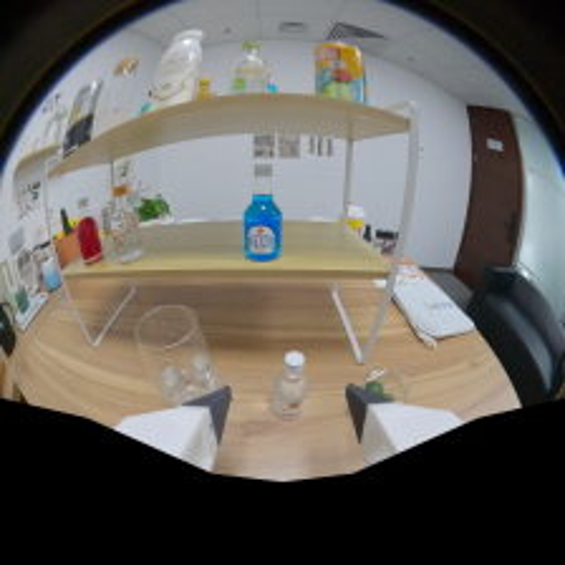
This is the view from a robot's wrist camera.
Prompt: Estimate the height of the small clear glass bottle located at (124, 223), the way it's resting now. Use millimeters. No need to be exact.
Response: In this pose, the height of the small clear glass bottle located at (124, 223) is 243 mm.

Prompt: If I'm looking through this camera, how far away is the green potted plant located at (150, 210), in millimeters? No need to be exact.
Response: The distance from the camera to the green potted plant located at (150, 210) comes out to 1205 mm.

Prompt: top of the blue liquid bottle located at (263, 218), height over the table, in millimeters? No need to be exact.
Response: Measured up from the table, the highest point of the blue liquid bottle located at (263, 218) is at 250 mm.

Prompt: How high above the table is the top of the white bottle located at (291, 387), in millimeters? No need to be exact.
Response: The top of the white bottle located at (291, 387) is 99 mm above the table.

